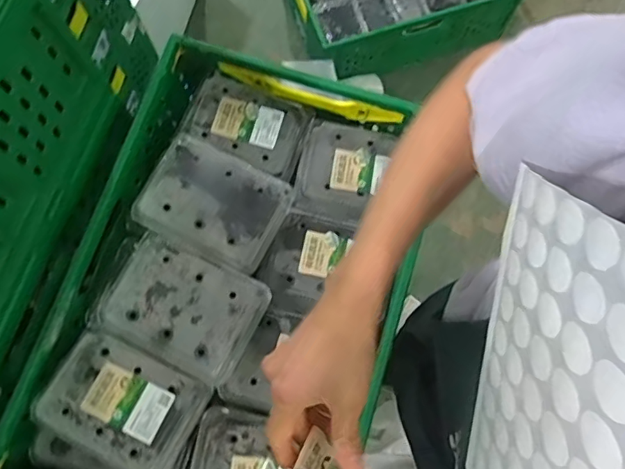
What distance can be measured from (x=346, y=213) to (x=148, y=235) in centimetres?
25.1

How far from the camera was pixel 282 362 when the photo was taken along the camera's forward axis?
33.7 centimetres

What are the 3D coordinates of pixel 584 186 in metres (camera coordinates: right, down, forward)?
(0.132, -0.023, 0.246)

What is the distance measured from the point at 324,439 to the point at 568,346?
0.215 m

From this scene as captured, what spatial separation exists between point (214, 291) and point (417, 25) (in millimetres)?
1083

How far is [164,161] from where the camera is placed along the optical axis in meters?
0.646

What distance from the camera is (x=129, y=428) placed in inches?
21.64

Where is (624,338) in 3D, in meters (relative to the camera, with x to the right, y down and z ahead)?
(0.101, 0.034, 0.164)

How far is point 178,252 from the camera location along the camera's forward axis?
0.595 m

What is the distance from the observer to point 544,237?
230 mm

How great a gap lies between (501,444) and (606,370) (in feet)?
0.382

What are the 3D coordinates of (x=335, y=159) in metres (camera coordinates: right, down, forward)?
(0.030, -0.101, 0.677)

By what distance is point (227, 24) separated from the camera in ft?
5.166

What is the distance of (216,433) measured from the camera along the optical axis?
1.954 ft

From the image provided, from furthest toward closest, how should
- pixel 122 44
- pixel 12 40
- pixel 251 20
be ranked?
pixel 251 20 > pixel 122 44 > pixel 12 40

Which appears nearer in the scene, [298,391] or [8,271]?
[298,391]

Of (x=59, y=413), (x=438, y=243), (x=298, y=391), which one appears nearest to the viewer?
(x=298, y=391)

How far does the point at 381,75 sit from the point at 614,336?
4.600ft

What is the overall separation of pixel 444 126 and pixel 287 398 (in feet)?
0.724

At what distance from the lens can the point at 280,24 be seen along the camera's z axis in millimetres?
1653

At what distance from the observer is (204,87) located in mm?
712

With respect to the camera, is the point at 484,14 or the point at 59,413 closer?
the point at 59,413
